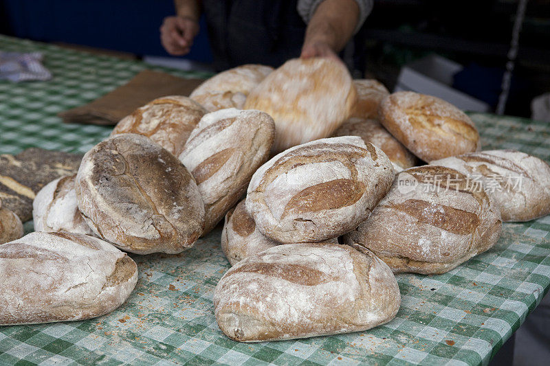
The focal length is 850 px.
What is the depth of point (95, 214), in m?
1.298
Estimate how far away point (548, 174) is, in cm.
149.2
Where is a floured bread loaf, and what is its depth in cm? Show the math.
Position in the image: (304, 292)
Edges: (214, 302), (397, 284)
Apparent size = √((397 − 214)² + (302 − 284)²) = 184 px
Actual size ≈ 26.0 cm
Distance from the camera = focal length × actual size / apparent size = 850 × 26.0 / 184 = 120.1 cm
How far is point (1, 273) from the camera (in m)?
1.221
